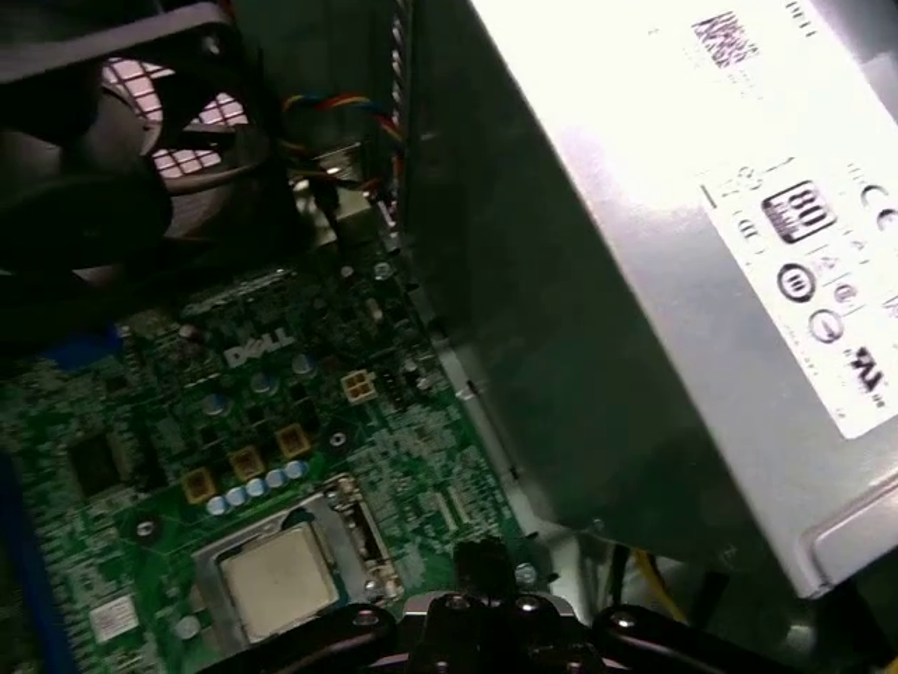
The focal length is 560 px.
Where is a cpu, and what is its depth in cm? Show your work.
Pixel: (277, 579)
Edges: (232, 599), (327, 564)
Size in pixels = √((327 − 232)² + (599 − 564)²) = 101 px
Physical size ≈ 3.4 cm
Distance = focal length × physical size / size in pixels = 560 × 3.4 / 101 = 18.9 cm
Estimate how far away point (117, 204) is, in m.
0.119
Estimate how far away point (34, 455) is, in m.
0.197
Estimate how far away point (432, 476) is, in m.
0.210
